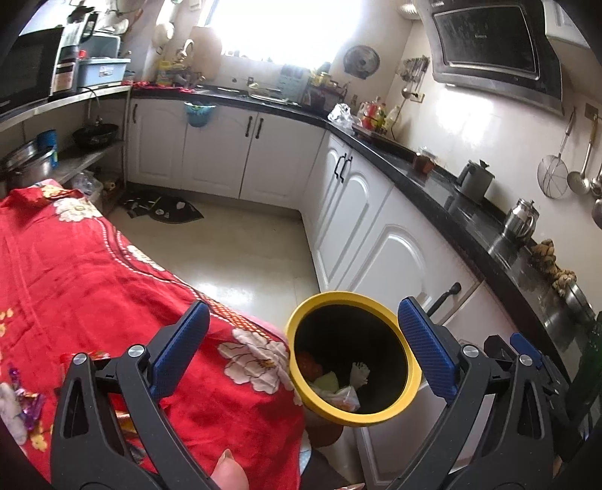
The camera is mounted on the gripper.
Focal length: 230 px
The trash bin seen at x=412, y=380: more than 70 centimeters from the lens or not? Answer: No.
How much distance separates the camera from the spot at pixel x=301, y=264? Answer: 131.0 centimeters.
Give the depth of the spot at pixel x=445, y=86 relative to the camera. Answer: 99.1 centimeters.
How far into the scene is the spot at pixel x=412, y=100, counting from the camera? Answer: 131.6 centimeters.
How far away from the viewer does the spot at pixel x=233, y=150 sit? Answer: 128.6 centimeters.
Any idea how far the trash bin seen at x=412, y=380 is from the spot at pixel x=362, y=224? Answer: 54.4 centimeters.
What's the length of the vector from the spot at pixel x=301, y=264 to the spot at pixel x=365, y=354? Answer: 85.4 centimeters.
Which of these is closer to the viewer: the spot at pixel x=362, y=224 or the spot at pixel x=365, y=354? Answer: The spot at pixel x=365, y=354.
